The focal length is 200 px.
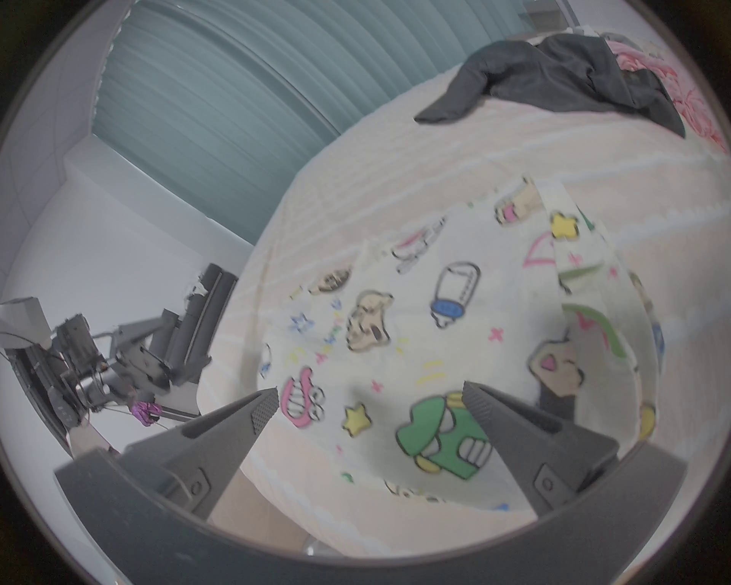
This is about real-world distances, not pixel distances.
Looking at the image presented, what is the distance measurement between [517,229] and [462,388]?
0.09 metres

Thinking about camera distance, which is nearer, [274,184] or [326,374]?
[326,374]

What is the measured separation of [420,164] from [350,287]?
248 mm

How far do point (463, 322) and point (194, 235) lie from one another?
8.090ft

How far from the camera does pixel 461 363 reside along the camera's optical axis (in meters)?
0.09

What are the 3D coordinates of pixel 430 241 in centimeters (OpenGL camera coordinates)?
(4.5, 3.5, -12.9)

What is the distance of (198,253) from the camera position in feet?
5.38

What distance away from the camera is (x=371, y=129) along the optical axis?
61.5 cm

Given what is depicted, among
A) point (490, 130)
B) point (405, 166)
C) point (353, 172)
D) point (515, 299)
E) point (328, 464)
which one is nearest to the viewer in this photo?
point (515, 299)

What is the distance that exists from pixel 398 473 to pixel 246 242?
257.2 cm

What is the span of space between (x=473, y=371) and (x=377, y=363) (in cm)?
6.0

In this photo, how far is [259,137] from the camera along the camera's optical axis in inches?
45.53

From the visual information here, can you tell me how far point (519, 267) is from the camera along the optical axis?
0.250 feet

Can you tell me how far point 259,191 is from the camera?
1.58 metres

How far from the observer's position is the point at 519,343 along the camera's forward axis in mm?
69

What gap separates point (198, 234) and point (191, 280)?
0.48 meters

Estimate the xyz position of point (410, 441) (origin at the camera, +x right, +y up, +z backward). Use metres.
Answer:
(0.024, -0.078, -0.088)

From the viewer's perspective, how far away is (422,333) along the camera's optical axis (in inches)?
4.34

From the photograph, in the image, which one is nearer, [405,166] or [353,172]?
[405,166]

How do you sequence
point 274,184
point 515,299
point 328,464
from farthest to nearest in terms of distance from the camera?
point 274,184 → point 328,464 → point 515,299

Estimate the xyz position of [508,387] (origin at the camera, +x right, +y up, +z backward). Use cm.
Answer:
(6.2, -4.1, -6.9)

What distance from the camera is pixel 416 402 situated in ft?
0.32

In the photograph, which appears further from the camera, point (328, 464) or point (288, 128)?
point (288, 128)
